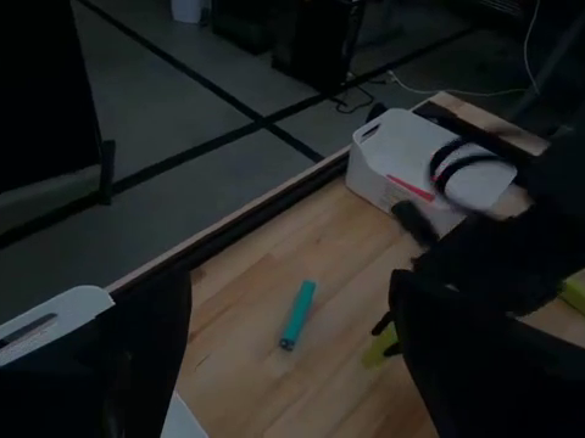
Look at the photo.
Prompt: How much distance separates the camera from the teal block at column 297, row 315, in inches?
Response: 16.1 inches

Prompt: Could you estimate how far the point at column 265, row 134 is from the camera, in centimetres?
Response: 215.4 centimetres

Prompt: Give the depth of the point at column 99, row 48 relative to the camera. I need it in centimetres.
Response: 257.4 centimetres

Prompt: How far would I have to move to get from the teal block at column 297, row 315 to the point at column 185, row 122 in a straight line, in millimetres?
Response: 1920 millimetres

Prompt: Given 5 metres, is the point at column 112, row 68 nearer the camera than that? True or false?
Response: true

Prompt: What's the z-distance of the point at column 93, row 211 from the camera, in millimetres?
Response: 1613 millimetres

